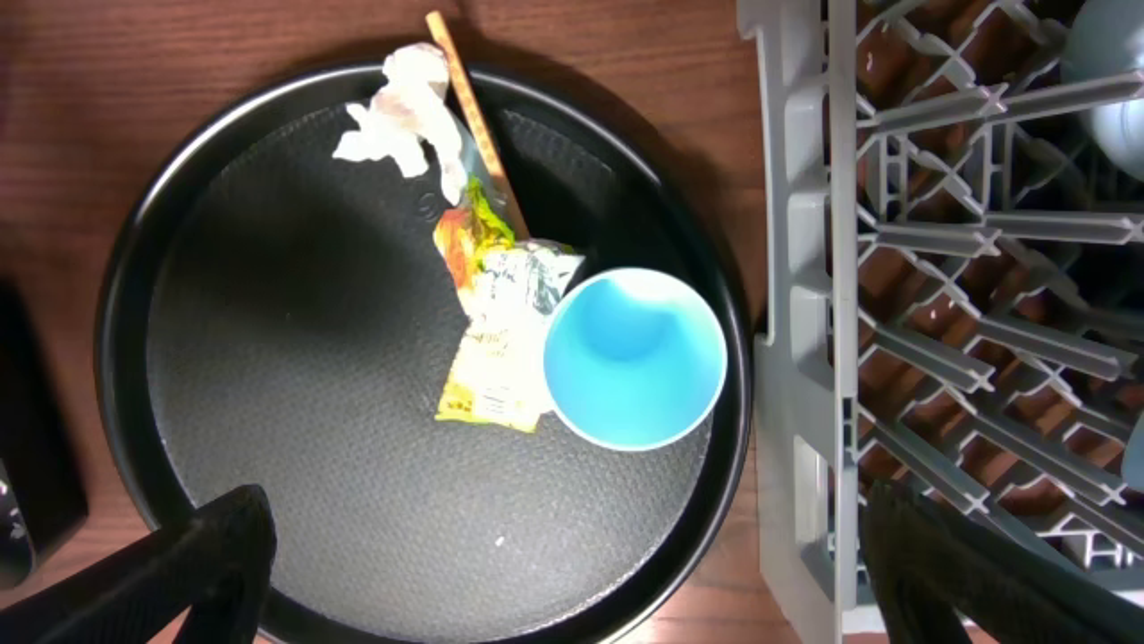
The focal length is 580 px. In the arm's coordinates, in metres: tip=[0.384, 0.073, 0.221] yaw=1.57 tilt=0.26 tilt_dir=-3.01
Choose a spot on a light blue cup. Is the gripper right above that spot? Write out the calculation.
Light blue cup: at (633, 346)
Where the gripper would land: (583, 322)
Gap right in the image ~ 0.026 m
Gap up in the image ~ -0.015 m
Image right, in the arm's axes = (cos(yaw), sin(yaw)) = (cos(1.57), sin(1.57)) = (0.001, 1.000)
Image up, in the arm's axes = (-sin(yaw), cos(yaw)) = (-1.000, 0.001)
Move = gap right * image right + gap up * image up = 0.026 * (0.001, 1.000) + (-0.015) * (-1.000, 0.001) = (0.015, 0.026) m
Target = tip + move = (0.384, 0.073) + (0.015, 0.026) = (0.399, 0.099) m
Length of the move = sqrt(0.015**2 + 0.026**2) = 0.030 m
Lined up (within 0.02 m)? 0.030 >= 0.02, so no
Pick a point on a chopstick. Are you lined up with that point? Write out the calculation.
Chopstick: at (435, 33)
Where the gripper would land: (583, 322)
Gap right in the image ~ -0.070 m
Gap up in the image ~ 0.136 m
Image right, in the arm's axes = (cos(yaw), sin(yaw)) = (cos(1.57), sin(1.57)) = (0.001, 1.000)
Image up, in the arm's axes = (-sin(yaw), cos(yaw)) = (-1.000, 0.001)
Move = gap right * image right + gap up * image up = -0.070 * (0.001, 1.000) + 0.136 * (-1.000, 0.001) = (-0.136, -0.070) m
Target = tip + move = (0.384, 0.073) + (-0.136, -0.070) = (0.248, 0.003) m
Length of the move = sqrt((-0.136)**2 + (-0.070)**2) = 0.153 m
Lined up (within 0.02 m)? 0.153 >= 0.02, so no
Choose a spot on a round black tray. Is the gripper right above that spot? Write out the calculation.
Round black tray: at (471, 533)
Where the gripper would land: (583, 322)
Gap right in the image ~ -0.067 m
Gap up in the image ~ -0.136 m
Image right, in the arm's axes = (cos(yaw), sin(yaw)) = (cos(1.57), sin(1.57)) = (0.001, 1.000)
Image up, in the arm's axes = (-sin(yaw), cos(yaw)) = (-1.000, 0.001)
Move = gap right * image right + gap up * image up = -0.067 * (0.001, 1.000) + (-0.136) * (-1.000, 0.001) = (0.136, -0.067) m
Target = tip + move = (0.384, 0.073) + (0.136, -0.067) = (0.520, 0.006) m
Length of the move = sqrt(0.136**2 + (-0.067)**2) = 0.152 m
Lined up (within 0.02 m)? 0.152 >= 0.02, so no
